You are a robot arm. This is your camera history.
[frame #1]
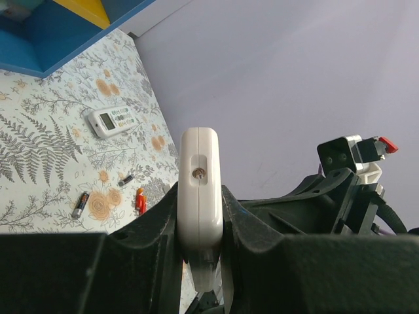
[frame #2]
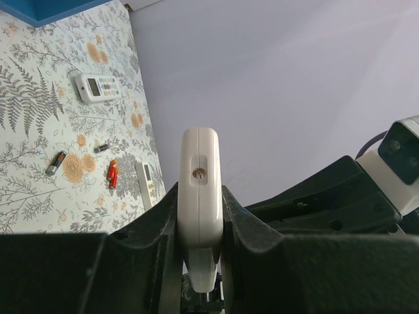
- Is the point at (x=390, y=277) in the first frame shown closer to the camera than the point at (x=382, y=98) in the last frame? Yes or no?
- Yes.
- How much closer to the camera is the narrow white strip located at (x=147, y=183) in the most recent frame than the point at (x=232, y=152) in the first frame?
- 6.4 inches.
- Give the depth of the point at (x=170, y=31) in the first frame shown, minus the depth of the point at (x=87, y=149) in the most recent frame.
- 14.7 inches.
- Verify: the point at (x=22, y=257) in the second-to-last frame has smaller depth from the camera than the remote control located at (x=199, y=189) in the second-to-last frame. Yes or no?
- Yes.
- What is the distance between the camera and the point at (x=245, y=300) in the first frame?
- 2.7 inches.
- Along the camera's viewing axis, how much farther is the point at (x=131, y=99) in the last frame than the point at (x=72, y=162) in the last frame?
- 10.6 inches.
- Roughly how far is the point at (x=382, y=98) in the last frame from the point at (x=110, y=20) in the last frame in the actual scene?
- 29.1 inches.
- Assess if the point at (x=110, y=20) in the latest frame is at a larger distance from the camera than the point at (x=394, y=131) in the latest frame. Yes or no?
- Yes.
